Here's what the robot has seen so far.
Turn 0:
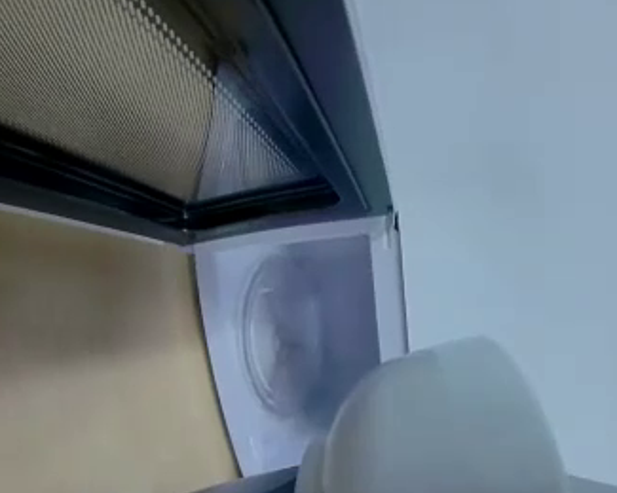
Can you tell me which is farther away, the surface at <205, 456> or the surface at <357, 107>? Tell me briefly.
The surface at <205, 456>, by depth.
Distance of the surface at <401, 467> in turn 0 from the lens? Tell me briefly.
2.3 inches.
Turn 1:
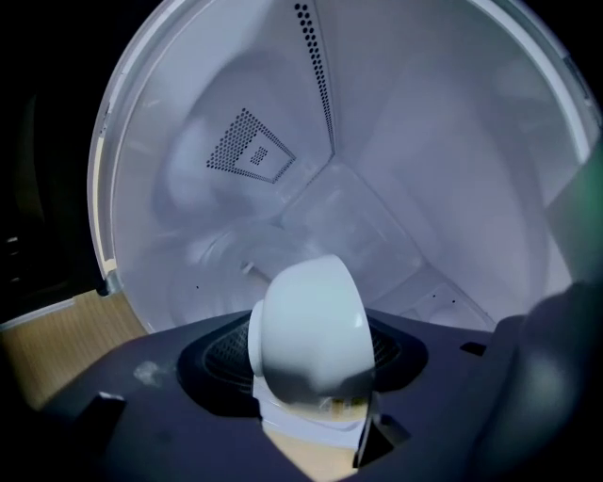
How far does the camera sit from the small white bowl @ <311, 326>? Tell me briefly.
2.3 inches.
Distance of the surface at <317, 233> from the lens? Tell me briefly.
Approximately 10.7 inches.
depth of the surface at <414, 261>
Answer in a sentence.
I'd estimate 8.9 inches.
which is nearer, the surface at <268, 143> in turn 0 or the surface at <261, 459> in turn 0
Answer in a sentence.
Pretty sure it's the surface at <268, 143> in turn 0.
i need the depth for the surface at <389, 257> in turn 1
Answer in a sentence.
I'd estimate 9.5 inches.
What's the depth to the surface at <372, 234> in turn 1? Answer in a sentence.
The surface at <372, 234> in turn 1 sits about 9.6 inches away.
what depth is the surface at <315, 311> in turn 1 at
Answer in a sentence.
The camera is 2.4 inches from the surface at <315, 311> in turn 1.
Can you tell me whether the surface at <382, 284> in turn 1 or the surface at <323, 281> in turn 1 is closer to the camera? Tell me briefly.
Closer: the surface at <323, 281> in turn 1
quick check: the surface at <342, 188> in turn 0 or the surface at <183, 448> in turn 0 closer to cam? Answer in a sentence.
It's the surface at <342, 188> in turn 0.
